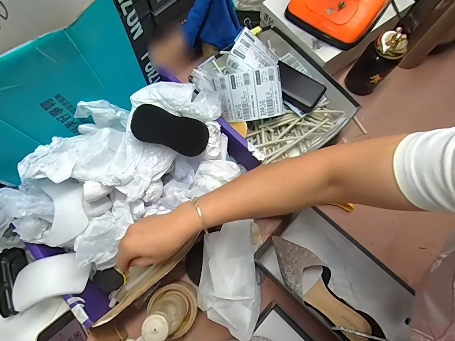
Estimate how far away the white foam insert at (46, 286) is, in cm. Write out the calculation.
Endpoints: (12, 292), (90, 266)
Actual span ≈ 13.1 cm
Span in pixels = √((90 - 12)² + (292 - 266)²) = 82 px
Focal length ≈ 260 px
Depth = focal length × actual span / span in pixels = 260 × 13.1 / 82 = 41.5 cm
